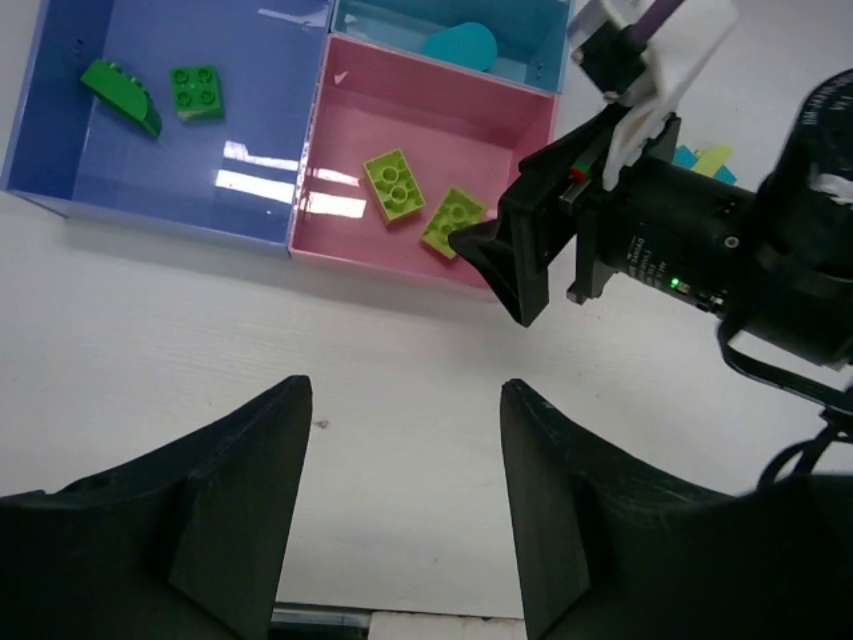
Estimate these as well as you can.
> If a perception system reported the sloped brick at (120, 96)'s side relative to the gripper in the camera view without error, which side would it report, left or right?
left
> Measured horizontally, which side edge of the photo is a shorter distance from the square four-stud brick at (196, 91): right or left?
left
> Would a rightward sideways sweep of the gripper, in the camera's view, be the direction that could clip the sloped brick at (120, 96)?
no
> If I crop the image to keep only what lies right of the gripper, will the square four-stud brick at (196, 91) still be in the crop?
no
